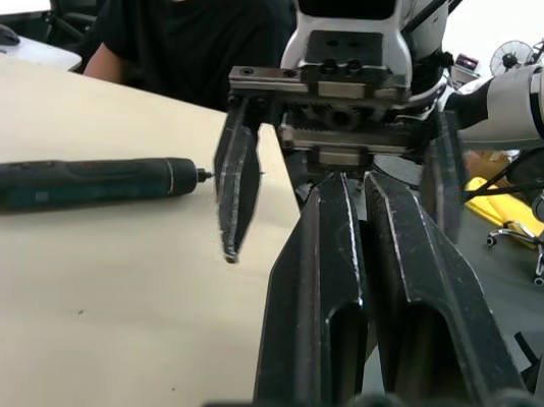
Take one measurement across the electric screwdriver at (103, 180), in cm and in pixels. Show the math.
Physical span: about 3.6 cm
Opposite edges: (102, 161), (105, 202)
Apparent span = sqrt((105 - 102)^2 + (202 - 161)^2) = 41 px
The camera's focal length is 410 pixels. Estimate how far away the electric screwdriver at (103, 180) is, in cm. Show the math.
Distance from the camera = focal length * physical span / apparent span = 410 * 3.6 / 41 = 36.0 cm
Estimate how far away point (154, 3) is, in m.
0.872
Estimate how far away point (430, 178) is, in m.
0.151
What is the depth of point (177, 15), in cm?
85.8
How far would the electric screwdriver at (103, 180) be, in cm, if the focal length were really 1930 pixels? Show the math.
Distance from the camera = focal length * physical span / apparent span = 1930 * 3.6 / 41 = 169.5 cm
